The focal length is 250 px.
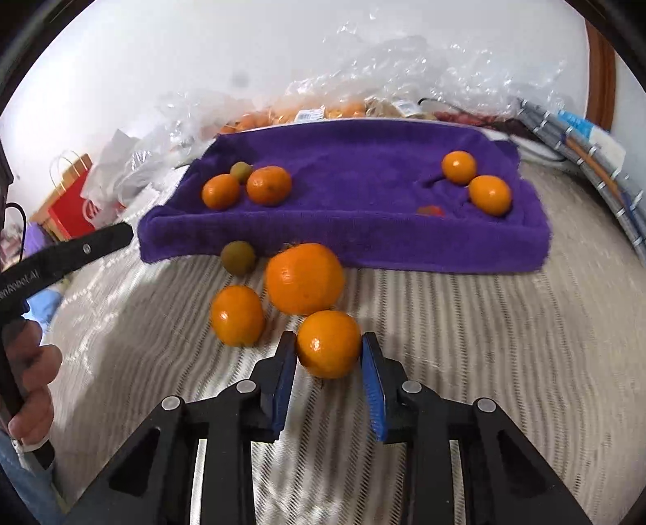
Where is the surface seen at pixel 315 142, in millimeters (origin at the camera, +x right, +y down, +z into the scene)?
(-10, -156, 301)

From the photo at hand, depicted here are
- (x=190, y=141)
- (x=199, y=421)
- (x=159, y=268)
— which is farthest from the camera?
(x=190, y=141)

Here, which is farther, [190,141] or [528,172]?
[190,141]

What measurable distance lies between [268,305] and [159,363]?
89mm

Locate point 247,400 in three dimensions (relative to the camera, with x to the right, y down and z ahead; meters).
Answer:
(-0.024, 0.043, 0.068)

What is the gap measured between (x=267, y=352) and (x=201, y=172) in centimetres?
22.2

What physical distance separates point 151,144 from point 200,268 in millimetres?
275

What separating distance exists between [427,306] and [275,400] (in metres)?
0.105

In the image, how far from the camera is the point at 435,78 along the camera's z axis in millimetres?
306

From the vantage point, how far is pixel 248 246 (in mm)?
175

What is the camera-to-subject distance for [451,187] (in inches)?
7.97

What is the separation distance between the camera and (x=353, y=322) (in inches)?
4.46

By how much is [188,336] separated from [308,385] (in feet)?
0.300

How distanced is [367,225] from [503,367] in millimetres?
114

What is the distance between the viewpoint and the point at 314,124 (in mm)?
296

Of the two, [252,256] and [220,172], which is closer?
[252,256]

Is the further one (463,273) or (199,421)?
(463,273)

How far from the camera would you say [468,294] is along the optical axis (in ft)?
0.454

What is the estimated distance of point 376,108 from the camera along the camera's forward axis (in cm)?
33.1

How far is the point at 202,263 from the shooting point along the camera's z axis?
199 millimetres

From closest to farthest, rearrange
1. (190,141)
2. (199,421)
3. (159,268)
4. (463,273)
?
1. (199,421)
2. (463,273)
3. (159,268)
4. (190,141)

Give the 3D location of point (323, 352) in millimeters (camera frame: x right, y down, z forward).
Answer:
(0, 38, 102)

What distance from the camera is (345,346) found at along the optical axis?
104mm
